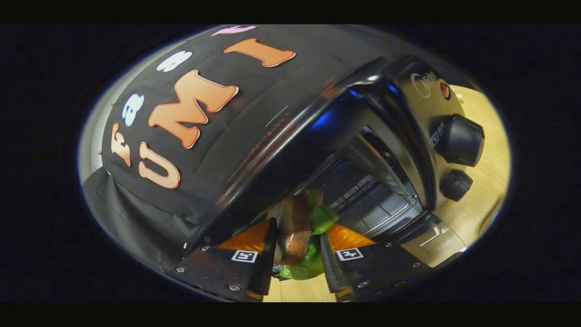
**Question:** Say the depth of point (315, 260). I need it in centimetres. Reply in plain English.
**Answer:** Point (315, 260) sits 9.4 cm from the camera.

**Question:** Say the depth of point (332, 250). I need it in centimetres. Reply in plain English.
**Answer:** Point (332, 250) sits 7.4 cm from the camera.

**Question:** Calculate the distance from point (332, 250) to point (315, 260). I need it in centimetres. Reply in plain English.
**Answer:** The Euclidean distance from point (332, 250) to point (315, 260) measures 3.4 cm.

